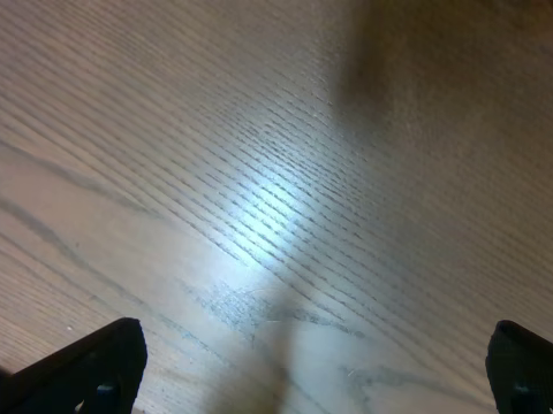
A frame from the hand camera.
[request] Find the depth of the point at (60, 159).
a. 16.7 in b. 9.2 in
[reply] b.
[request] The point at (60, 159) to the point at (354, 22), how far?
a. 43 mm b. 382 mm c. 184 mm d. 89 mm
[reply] c.
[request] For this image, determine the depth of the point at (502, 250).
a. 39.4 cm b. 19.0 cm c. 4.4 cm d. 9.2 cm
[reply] b.
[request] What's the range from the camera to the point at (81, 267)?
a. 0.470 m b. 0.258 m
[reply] b.
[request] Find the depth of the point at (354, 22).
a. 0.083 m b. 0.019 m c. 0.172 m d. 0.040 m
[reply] c.
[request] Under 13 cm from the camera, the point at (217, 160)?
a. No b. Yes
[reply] a.
